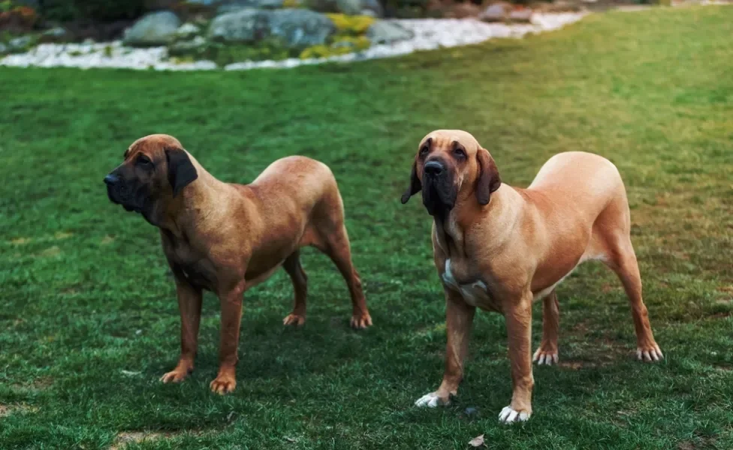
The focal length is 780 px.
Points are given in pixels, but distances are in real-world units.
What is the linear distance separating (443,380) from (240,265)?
165cm

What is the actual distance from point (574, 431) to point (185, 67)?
15525 mm

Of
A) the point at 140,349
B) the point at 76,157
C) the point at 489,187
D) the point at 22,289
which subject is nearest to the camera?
the point at 489,187

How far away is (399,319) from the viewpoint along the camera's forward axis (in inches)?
275

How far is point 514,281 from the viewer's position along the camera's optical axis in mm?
4707

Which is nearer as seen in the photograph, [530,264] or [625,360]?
[530,264]

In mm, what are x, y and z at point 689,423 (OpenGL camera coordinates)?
(1867, -1147, -4512)

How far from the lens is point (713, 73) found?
15.7 meters

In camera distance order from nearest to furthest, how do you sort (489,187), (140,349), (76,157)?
1. (489,187)
2. (140,349)
3. (76,157)

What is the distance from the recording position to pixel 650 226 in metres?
9.10

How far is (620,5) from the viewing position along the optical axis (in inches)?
955

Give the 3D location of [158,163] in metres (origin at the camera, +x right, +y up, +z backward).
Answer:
(-1.41, 0.42, -5.28)

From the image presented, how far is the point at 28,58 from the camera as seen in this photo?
18953 mm

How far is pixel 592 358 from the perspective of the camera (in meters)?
5.78

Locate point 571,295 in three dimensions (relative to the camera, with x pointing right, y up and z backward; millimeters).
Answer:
(1885, -654, -7199)

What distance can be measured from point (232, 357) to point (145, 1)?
58.9ft

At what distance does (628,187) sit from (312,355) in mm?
6161

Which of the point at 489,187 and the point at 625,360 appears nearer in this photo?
the point at 489,187

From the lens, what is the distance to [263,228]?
19.4 feet

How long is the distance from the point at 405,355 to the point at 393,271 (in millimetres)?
2393

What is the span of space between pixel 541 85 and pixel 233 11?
29.5 feet

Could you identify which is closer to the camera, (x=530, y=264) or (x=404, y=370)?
(x=530, y=264)

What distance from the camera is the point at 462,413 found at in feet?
16.3
